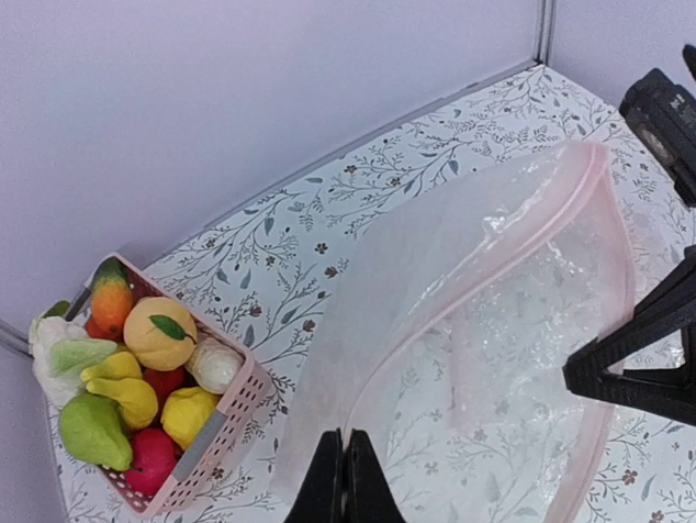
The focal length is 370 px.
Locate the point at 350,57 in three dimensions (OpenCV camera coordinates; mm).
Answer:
(5, -298, 493)

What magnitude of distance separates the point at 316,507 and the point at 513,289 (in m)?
0.394

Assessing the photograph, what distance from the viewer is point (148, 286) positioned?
1.366 ft

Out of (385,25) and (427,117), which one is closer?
(385,25)

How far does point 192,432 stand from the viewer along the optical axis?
0.319m

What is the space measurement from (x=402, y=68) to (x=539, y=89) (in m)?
0.278

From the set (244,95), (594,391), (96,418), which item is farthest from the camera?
(244,95)

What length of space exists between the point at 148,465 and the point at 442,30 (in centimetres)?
72.2

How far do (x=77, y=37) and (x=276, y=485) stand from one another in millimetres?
530

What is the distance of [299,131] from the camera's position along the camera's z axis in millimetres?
541

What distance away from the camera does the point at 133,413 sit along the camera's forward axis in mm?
304

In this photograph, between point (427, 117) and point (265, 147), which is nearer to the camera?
point (265, 147)

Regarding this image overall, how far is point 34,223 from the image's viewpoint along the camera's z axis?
0.392 m

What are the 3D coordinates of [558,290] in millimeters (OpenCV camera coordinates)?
(244, 34, 387)

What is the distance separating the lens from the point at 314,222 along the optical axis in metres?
0.513

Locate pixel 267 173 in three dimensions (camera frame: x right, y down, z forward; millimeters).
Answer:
(-126, -138, 564)

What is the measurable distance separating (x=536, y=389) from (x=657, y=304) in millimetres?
263

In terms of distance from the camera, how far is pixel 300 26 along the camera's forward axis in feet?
1.383

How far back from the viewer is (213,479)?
0.349m

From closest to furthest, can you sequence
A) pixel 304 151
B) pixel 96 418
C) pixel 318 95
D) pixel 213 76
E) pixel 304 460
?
1. pixel 96 418
2. pixel 304 460
3. pixel 213 76
4. pixel 318 95
5. pixel 304 151

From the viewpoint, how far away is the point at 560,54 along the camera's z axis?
25.03 inches

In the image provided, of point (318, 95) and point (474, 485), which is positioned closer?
point (474, 485)

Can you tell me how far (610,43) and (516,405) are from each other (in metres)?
0.672
